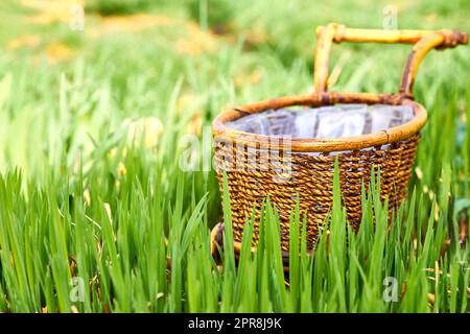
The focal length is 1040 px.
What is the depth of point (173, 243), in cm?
90.4
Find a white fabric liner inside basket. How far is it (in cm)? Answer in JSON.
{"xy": [325, 121], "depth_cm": 113.0}
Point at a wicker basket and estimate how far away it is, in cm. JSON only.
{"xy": [323, 150], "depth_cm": 96.0}
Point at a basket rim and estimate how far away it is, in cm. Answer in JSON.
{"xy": [319, 142], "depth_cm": 95.7}
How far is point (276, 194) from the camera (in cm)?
99.2
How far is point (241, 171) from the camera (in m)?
1.001
